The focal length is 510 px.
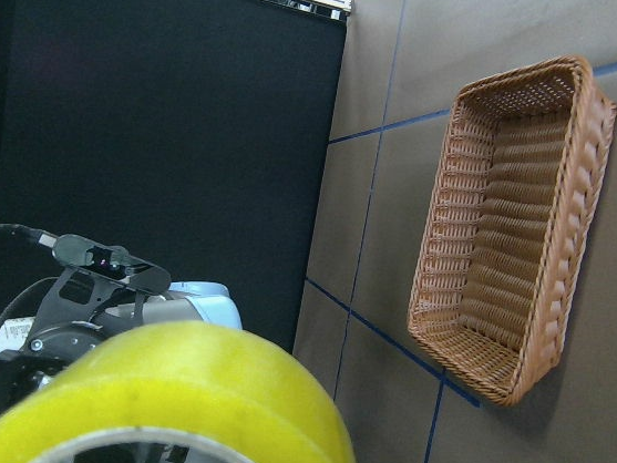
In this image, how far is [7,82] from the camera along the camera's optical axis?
1265 mm

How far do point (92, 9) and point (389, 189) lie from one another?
35.70 inches

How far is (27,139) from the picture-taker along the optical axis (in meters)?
1.293

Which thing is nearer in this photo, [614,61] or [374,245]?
[614,61]

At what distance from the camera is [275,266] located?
4.893 feet

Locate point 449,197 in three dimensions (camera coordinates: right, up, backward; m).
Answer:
(0.188, 0.045, -0.692)

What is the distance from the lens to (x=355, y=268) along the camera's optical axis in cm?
113.4

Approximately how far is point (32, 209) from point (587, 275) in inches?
50.54

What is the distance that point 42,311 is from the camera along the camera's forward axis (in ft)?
1.180

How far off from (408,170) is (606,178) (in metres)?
0.453

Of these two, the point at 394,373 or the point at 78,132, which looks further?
the point at 78,132

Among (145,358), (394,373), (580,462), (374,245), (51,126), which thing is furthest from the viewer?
(51,126)

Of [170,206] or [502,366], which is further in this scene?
[170,206]

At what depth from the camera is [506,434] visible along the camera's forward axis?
589 mm

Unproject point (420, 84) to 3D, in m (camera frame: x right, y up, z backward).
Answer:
(0.205, 0.269, -0.950)

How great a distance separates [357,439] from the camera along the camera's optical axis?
98.2cm

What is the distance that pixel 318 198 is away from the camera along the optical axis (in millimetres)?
1495

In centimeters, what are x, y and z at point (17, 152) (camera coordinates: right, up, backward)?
(-74.6, 20.3, -129.0)

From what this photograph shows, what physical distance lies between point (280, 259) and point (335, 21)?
69.4 cm

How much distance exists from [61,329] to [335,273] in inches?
36.89

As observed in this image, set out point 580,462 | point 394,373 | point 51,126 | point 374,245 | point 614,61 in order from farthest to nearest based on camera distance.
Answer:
point 51,126 > point 374,245 > point 394,373 > point 614,61 > point 580,462

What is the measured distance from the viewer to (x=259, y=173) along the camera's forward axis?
1.452 metres

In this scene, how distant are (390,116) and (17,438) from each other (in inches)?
40.74
